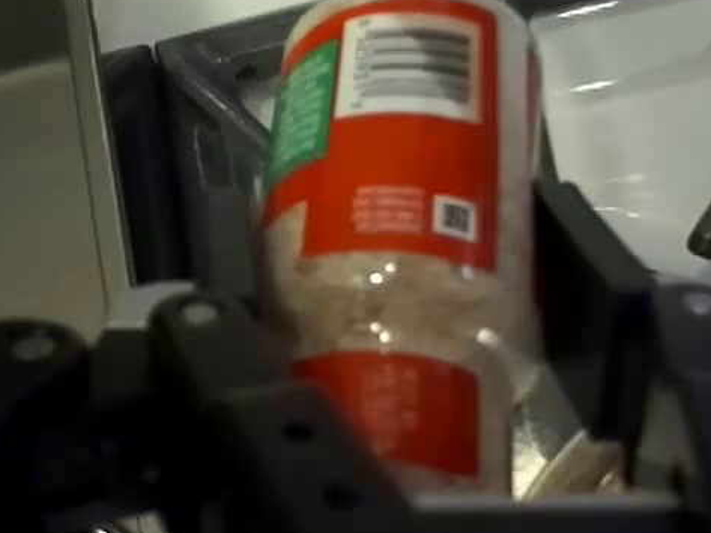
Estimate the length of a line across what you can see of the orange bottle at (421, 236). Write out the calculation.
Real size ≈ 3.8 cm
Opposite edges: (265, 237), (532, 236)
Apparent size = √((532 - 265)² + (237 - 236)²) = 267 px
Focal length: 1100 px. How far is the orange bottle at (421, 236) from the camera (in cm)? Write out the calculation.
Depth = focal length × real size / apparent size = 1100 × 3.8 / 267 = 15.7 cm
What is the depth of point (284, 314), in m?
0.150
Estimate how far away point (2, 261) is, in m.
0.347
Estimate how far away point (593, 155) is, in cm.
32.7
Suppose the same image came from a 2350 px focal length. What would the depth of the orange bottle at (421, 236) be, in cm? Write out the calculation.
Depth = focal length × real size / apparent size = 2350 × 3.8 / 267 = 33.4 cm
